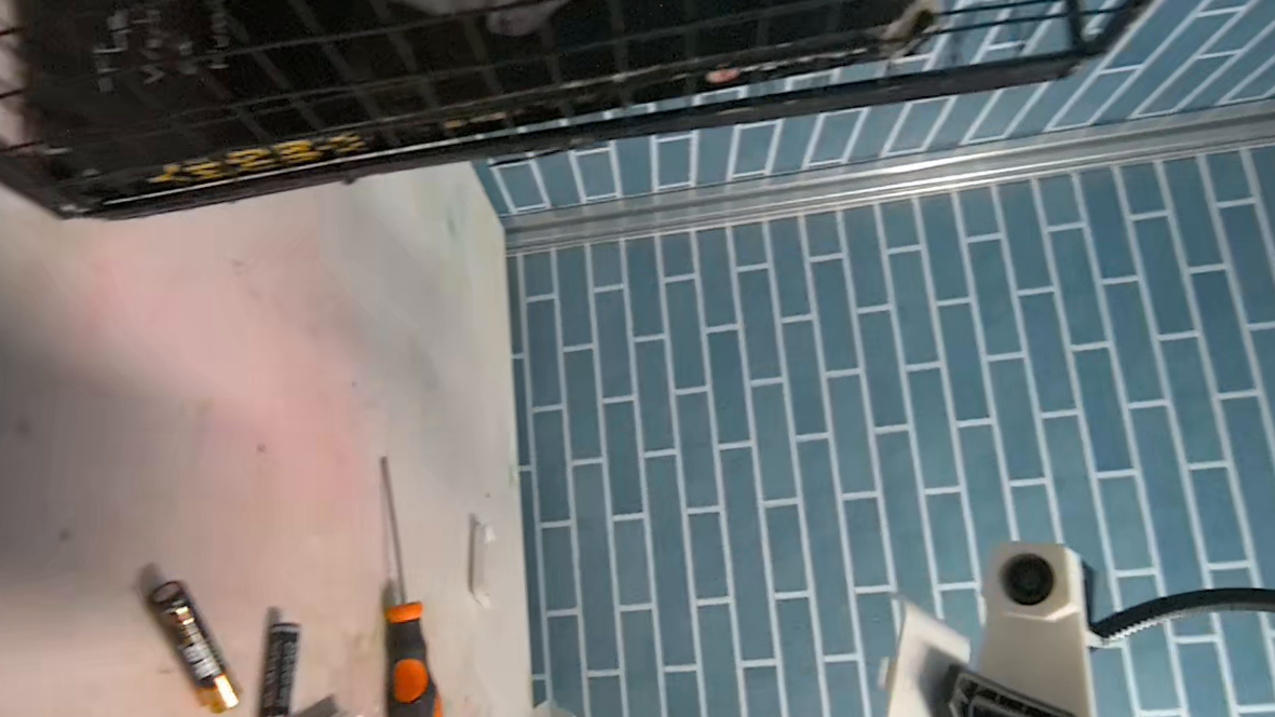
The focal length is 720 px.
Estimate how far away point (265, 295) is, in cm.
28.8
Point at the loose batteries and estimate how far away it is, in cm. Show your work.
Location: (192, 644)
Opposite edges: (160, 583), (229, 709)
Apparent size = √((229 - 160)² + (709 - 583)²) = 144 px
Real size ≈ 4.5 cm
Distance from the camera = focal length · real size / apparent size = 720 · 4.5 / 144 = 22.5 cm
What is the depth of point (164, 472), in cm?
22.2
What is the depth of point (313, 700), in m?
0.30
